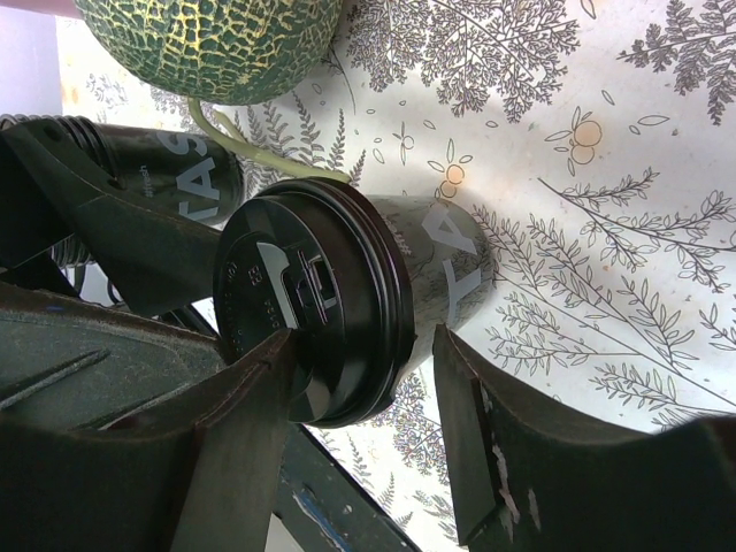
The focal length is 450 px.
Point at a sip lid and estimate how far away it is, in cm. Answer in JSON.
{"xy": [311, 261], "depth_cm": 13.5}
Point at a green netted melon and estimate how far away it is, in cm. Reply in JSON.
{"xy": [228, 52], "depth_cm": 17.8}
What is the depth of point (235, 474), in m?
0.083
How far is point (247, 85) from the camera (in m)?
0.196
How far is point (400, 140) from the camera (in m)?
0.232
